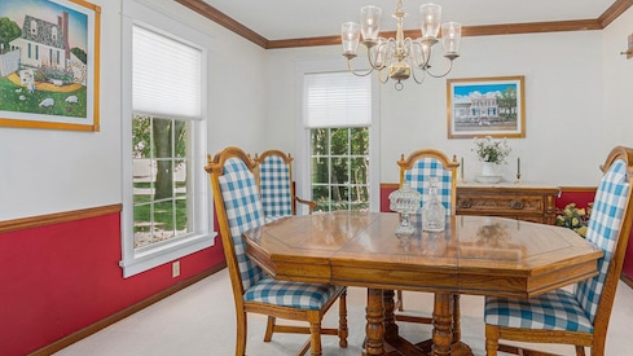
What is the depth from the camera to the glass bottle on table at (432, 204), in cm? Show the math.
Edges: (434, 176), (433, 232)
Actual span across the line of sight ≈ 29.5 cm
Span in pixels = √((434 - 433)² + (232 - 176)²) = 56 px
Focal length ≈ 410 px
Depth = focal length × actual span / span in pixels = 410 × 29.5 / 56 = 216.0 cm
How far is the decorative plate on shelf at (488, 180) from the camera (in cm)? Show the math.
Edges: (475, 179), (504, 179)
Actual span across the line of sight ≈ 29.7 cm
Span in pixels = 504 - 475 = 29 px
Depth = focal length × actual span / span in pixels = 410 × 29.7 / 29 = 419.9 cm
